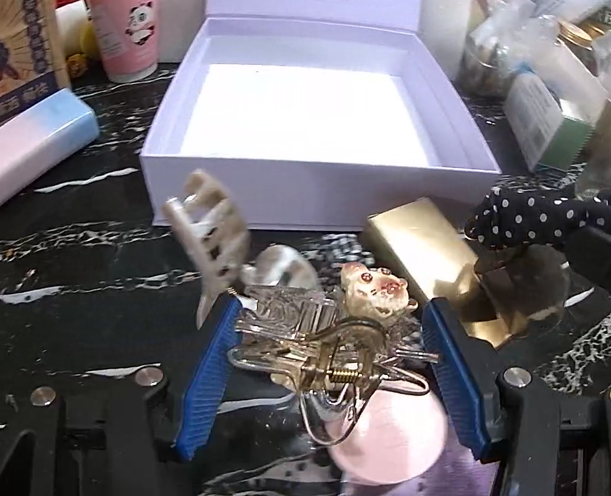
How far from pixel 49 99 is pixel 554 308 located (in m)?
0.402

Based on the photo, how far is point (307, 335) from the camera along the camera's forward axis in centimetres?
9.5

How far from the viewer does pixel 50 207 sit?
240 millimetres

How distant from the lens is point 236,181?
21.4 cm

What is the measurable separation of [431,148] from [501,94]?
0.159 meters

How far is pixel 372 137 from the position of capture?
31.5 centimetres

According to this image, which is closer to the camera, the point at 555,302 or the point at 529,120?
the point at 555,302

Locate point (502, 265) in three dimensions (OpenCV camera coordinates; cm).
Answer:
(9.2, 1.0, 16.1)

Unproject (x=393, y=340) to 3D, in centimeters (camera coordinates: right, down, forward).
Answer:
(2.4, 2.5, 9.9)

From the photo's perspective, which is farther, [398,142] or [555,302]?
[398,142]

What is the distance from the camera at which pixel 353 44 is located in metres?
0.355

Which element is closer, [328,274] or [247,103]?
[328,274]

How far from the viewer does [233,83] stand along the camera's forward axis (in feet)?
1.136

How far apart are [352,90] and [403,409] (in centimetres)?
30.3

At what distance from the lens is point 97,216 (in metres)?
0.241

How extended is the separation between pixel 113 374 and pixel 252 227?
128 mm

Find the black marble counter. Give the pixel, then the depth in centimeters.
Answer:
[22, 293], 19.7 centimeters

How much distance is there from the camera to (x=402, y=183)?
222 mm
